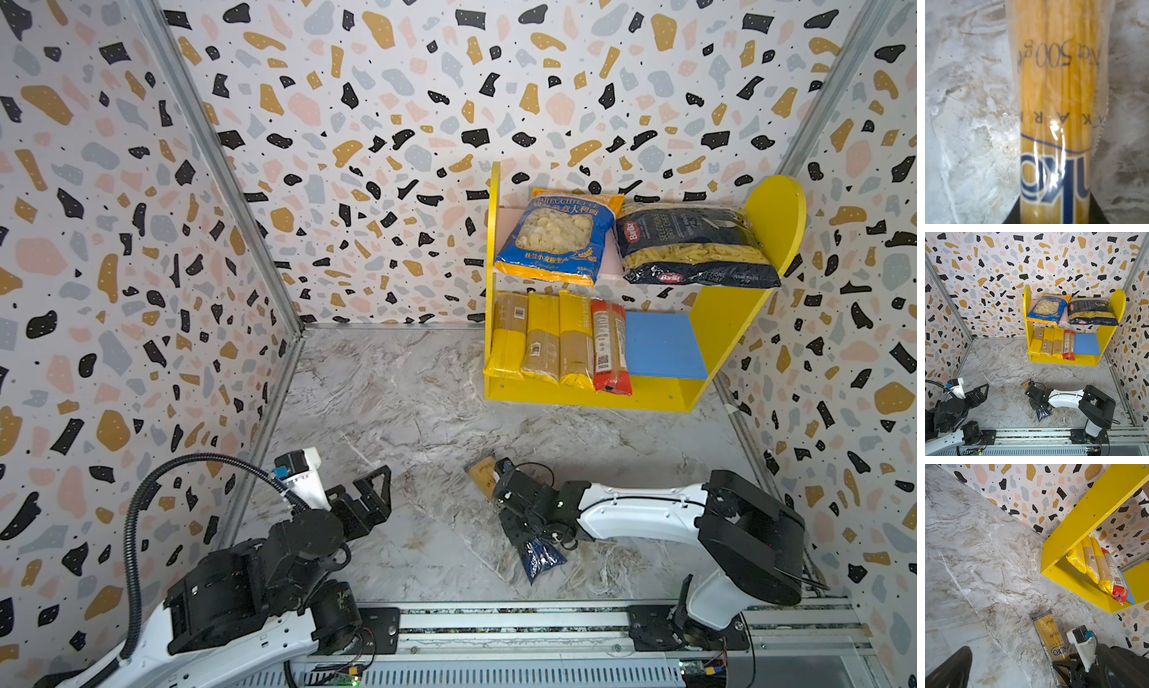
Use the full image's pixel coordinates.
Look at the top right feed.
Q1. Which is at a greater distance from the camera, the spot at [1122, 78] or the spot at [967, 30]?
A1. the spot at [967, 30]

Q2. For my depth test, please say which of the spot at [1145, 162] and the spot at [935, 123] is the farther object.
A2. the spot at [935, 123]

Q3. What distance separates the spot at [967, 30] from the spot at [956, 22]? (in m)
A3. 0.012 meters

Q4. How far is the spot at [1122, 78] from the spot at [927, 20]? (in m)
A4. 0.174 meters

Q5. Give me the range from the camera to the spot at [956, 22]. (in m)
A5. 0.121 meters

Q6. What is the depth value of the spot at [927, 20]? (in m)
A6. 0.128 meters

